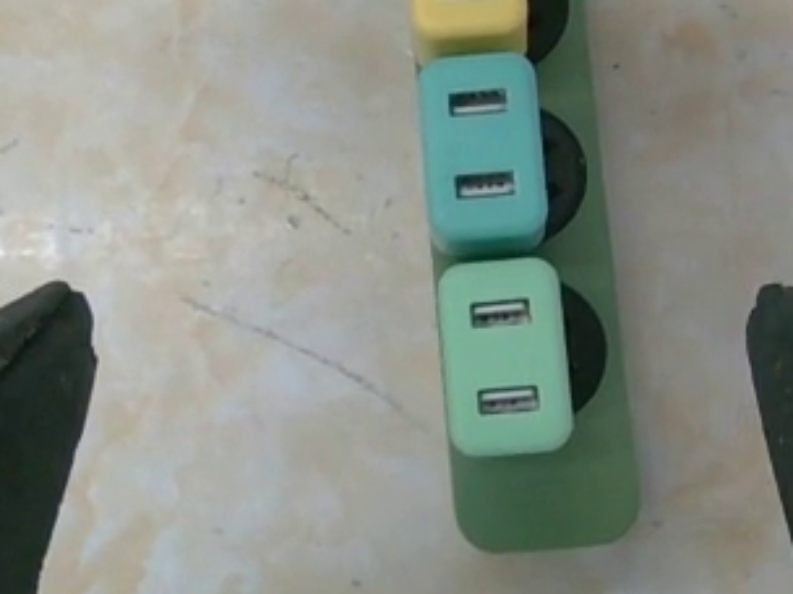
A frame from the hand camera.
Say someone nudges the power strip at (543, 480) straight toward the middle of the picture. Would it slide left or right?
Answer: left
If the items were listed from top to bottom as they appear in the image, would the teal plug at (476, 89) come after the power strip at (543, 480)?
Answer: no
